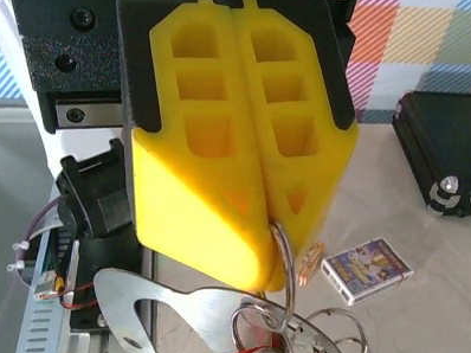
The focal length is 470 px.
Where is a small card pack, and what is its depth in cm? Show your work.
Pixel: (367, 269)
Edge pixels: (355, 246), (377, 291)
Apparent size = sqrt((377 - 355)**2 + (291 - 246)**2) = 50 px
True size ~ 6.0 cm
Distance from the camera = focal length * true size / apparent size = 470 * 6.0 / 50 = 56.4 cm
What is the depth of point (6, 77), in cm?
68.7
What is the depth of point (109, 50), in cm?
13.3
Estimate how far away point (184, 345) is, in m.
0.469
